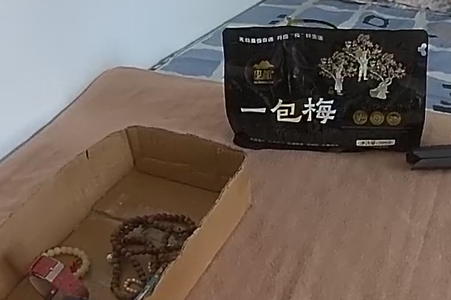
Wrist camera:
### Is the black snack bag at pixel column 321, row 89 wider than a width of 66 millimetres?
yes

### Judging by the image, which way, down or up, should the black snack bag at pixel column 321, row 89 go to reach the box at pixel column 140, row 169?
down

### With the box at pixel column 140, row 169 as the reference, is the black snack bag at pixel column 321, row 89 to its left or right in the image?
right

